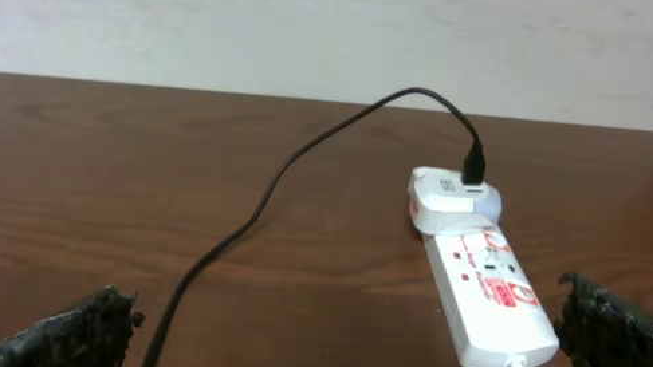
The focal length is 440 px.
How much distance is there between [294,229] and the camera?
37.6 cm

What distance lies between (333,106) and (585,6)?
35.7 cm

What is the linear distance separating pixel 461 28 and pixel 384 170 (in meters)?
0.25

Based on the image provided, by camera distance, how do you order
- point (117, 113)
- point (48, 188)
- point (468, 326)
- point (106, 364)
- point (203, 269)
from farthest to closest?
point (117, 113) → point (48, 188) → point (203, 269) → point (468, 326) → point (106, 364)

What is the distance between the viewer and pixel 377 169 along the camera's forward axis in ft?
1.53

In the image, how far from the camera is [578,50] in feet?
1.91

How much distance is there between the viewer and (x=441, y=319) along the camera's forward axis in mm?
305

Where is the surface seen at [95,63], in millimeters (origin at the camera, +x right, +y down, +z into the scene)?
(-315, -164, 592)

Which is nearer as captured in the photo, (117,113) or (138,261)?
(138,261)

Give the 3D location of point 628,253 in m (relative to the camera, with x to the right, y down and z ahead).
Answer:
(0.277, 0.065, 0.393)

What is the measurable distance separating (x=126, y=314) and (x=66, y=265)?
0.27 metres

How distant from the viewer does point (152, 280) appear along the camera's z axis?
0.32 m

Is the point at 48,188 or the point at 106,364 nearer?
the point at 106,364

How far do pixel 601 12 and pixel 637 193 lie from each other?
0.25 metres

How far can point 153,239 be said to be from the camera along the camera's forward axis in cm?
35.2

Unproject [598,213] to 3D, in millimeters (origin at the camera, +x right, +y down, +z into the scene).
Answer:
(280, 31, 440)

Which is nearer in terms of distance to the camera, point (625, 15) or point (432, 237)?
point (432, 237)

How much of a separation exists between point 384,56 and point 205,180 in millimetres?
306

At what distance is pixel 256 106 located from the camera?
1.915 feet

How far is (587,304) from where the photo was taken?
0.281 ft

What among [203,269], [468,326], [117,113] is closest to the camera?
[468,326]

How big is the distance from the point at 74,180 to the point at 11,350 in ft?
1.29

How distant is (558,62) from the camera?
23.32 inches
